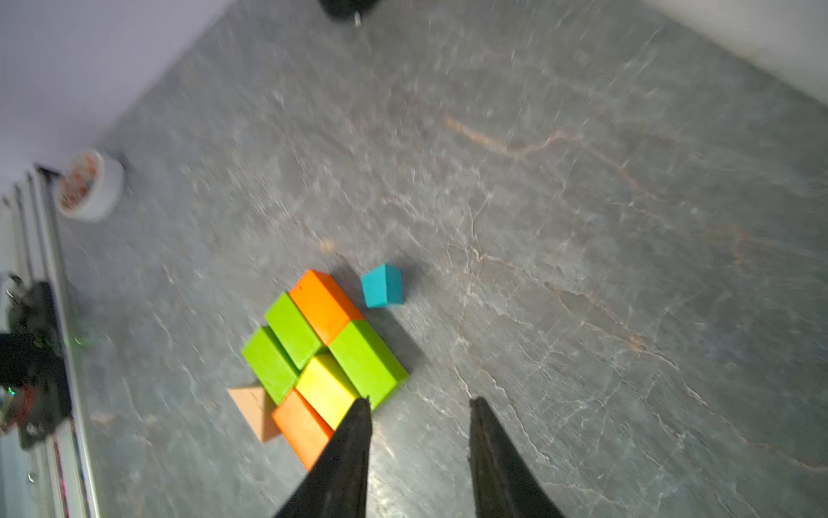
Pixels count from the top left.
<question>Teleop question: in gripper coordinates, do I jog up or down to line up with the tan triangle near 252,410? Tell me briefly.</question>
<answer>Go down.</answer>
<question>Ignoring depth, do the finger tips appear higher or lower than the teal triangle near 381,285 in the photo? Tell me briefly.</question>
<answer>The finger tips are lower in the photo.</answer>
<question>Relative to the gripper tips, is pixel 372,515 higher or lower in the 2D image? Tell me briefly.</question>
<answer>In the 2D image, pixel 372,515 appears lower than the gripper tips.</answer>
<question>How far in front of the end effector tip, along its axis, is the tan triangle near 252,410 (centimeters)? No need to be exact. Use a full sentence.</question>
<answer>The remaining forward travel before the fingers are even with the tan triangle near 252,410 is 10 centimeters.</answer>
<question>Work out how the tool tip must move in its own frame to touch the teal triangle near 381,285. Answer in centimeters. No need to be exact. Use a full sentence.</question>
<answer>Move the gripper 3 centimeters left, 4 centimeters down and 14 centimeters forward.</answer>
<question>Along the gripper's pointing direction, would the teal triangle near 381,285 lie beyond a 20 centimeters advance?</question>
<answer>no</answer>
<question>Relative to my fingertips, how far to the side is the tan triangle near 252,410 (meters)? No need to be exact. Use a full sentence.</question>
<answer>The lateral shift required before the jaws line up with the tan triangle near 252,410 is 0.14 meters left.</answer>
